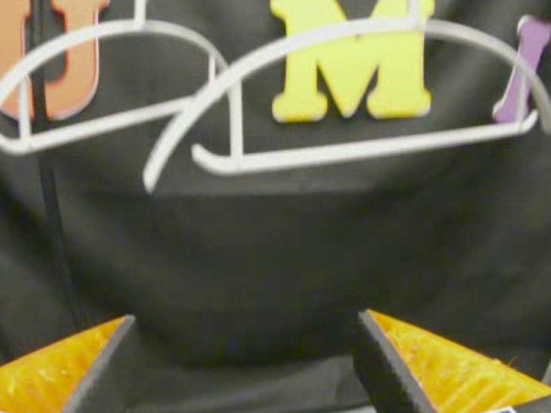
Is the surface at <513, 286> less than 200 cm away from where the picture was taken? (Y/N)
Y

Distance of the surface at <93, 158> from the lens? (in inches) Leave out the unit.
30.6

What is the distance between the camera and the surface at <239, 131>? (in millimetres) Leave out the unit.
772

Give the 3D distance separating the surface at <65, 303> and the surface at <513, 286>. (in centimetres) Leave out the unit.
105.1

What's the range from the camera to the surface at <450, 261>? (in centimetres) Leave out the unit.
91.7

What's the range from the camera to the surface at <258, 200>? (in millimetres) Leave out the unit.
826

